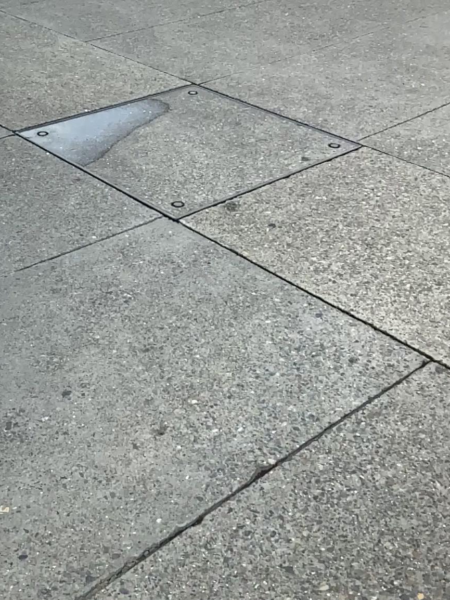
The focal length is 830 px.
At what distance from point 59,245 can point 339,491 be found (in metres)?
1.46

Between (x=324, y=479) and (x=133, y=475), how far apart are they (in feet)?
1.55

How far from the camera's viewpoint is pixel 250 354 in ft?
8.32

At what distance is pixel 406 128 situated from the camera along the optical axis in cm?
420

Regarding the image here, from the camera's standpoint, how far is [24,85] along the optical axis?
4.48 m

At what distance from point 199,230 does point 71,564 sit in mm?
1611

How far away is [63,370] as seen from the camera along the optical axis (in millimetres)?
2424

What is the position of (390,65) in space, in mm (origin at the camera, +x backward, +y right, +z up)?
(-4971, 997, 1405)

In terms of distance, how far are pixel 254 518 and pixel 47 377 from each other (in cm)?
75

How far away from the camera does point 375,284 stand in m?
2.92

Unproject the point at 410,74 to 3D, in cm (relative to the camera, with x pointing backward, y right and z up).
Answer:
(-487, 109, 133)

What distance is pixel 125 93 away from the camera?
14.6 feet

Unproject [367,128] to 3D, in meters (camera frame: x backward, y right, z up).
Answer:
(-4.18, 0.72, 0.86)

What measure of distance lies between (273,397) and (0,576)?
2.95ft

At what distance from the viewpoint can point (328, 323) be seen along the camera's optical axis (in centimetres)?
270

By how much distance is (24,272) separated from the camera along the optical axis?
286 cm

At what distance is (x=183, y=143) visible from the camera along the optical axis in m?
3.91
